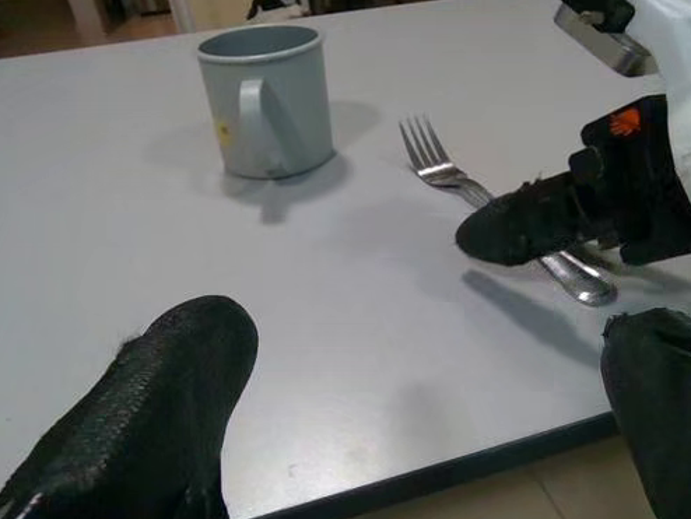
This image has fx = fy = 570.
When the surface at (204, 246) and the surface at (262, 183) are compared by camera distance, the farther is the surface at (262, 183).
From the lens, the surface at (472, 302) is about 10.0 in away.
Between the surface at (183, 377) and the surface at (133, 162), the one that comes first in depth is the surface at (183, 377).
